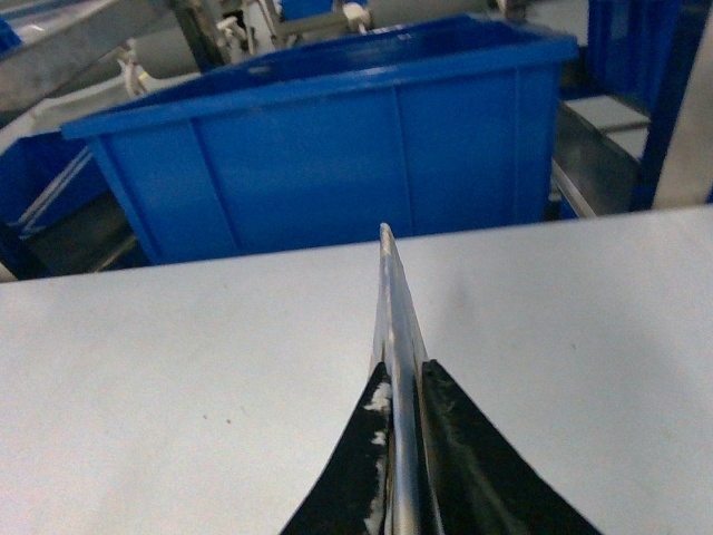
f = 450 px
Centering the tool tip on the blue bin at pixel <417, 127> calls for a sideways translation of 3.6 centimetres right.
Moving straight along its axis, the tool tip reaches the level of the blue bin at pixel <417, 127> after 32.8 centimetres.
